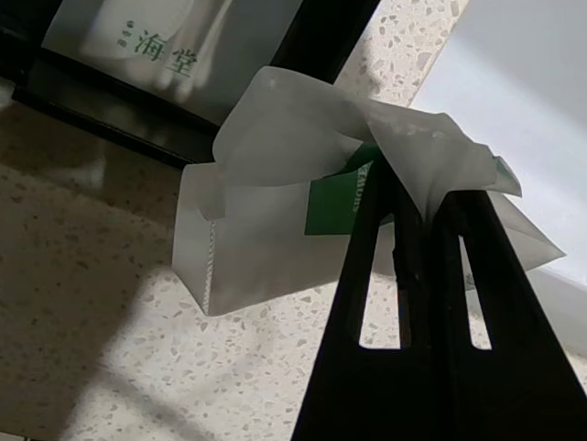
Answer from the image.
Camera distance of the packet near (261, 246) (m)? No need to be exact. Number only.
0.14

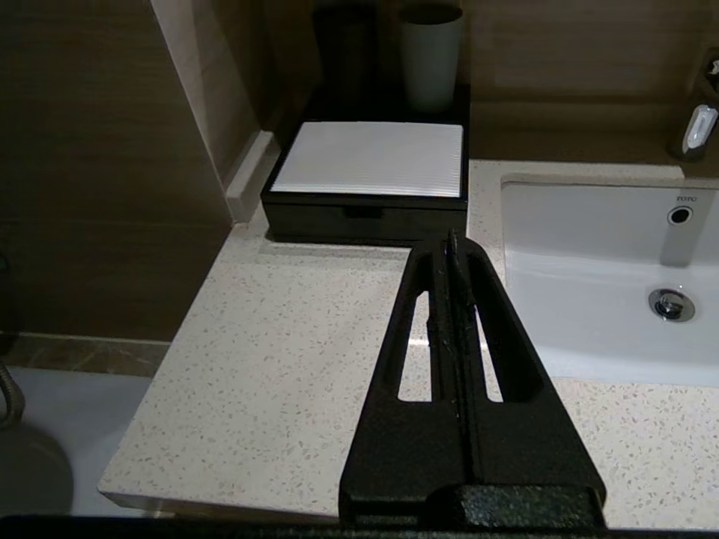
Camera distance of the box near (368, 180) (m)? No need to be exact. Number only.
0.52

